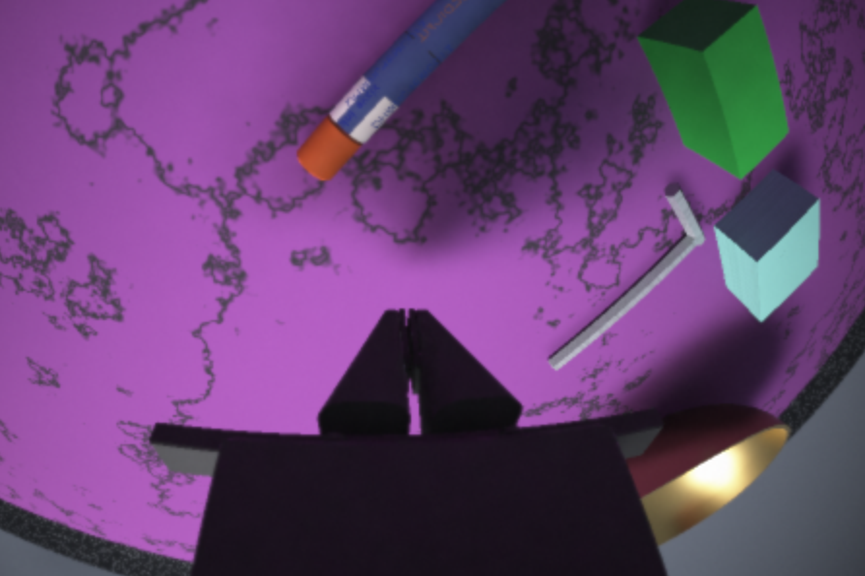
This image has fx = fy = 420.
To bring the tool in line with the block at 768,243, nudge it right.
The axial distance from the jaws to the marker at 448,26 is 0.01m.
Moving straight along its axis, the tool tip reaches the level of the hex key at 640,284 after 0.02m.
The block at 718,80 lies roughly 0.11m from the fingertips.
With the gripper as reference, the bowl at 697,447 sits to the right.
